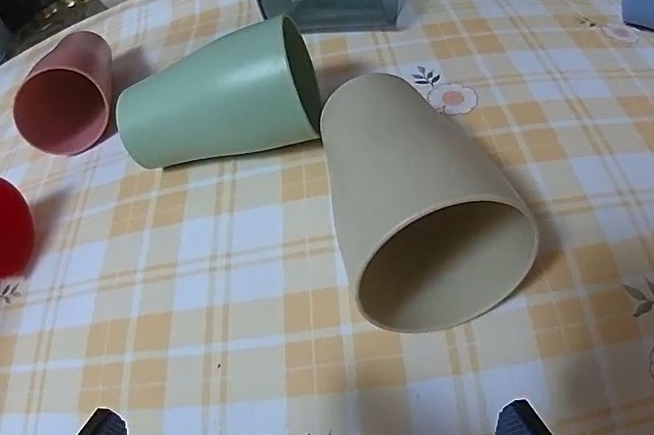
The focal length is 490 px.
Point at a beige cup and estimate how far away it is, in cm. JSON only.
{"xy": [436, 235], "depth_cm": 20.6}
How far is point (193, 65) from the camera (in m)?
0.236
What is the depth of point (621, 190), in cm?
21.0
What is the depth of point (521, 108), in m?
0.252
